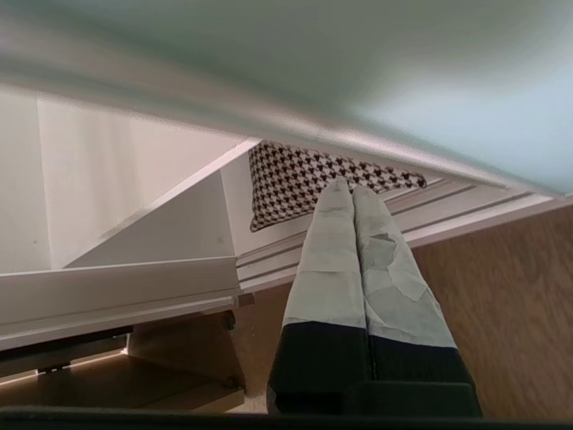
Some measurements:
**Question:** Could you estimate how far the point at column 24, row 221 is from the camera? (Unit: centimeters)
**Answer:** 77.9cm

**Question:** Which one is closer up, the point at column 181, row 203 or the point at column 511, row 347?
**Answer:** the point at column 511, row 347

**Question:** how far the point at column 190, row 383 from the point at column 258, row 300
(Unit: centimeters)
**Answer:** 40.0cm

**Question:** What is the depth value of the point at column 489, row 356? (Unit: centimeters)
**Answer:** 70.4cm

